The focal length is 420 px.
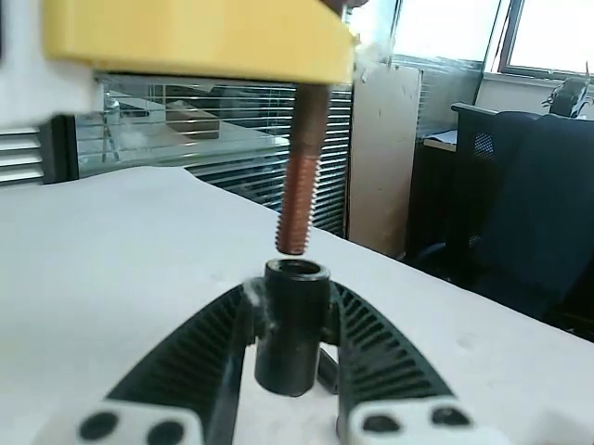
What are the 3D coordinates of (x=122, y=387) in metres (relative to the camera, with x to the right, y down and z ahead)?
(-0.036, 0.032, 0.082)

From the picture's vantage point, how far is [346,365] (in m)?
0.092

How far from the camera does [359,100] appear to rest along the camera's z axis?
1.153 m

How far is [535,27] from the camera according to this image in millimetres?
1914

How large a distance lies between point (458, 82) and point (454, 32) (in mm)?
204

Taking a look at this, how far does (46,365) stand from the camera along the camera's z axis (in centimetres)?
29.9

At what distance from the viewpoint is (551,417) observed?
304 mm

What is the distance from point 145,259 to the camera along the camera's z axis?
1.490 ft

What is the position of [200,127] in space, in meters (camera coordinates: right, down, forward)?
(-0.229, -0.209, 0.915)

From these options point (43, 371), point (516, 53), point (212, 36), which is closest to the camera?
point (212, 36)

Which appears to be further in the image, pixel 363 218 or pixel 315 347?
pixel 363 218

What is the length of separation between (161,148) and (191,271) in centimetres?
48.1

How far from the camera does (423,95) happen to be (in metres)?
1.544

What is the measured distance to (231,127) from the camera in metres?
0.976

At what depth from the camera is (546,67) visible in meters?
1.910

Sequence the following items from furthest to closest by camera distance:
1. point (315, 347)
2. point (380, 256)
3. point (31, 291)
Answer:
point (380, 256), point (31, 291), point (315, 347)

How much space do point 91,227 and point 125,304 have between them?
7.07 inches

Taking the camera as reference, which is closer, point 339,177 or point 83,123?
point 83,123

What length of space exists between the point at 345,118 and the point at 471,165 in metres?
0.605

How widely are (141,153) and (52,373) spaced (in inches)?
23.12

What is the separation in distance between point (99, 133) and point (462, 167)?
0.609m

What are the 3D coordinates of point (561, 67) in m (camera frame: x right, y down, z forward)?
(1.139, -0.694, 1.867)

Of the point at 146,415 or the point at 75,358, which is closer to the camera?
the point at 146,415
